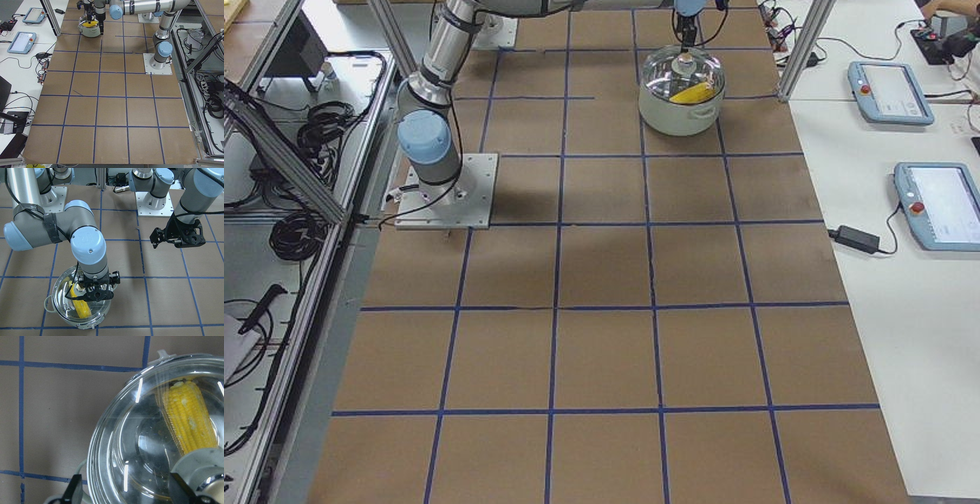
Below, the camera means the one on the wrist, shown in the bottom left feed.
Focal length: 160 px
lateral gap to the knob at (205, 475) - right: 0.063 m
